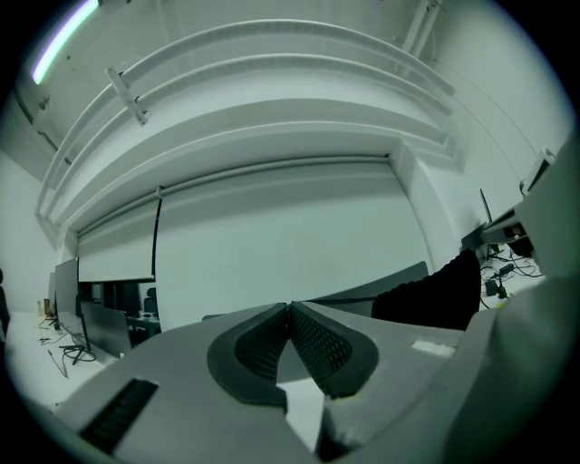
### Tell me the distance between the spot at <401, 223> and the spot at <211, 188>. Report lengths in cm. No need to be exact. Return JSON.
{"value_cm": 121}

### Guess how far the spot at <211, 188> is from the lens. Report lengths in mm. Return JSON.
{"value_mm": 757}

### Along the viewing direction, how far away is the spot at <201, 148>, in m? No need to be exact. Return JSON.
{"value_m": 0.60}

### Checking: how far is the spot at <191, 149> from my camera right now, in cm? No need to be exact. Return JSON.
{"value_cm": 60}

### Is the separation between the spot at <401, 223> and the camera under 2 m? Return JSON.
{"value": true}

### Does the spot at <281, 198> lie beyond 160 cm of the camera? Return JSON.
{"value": false}

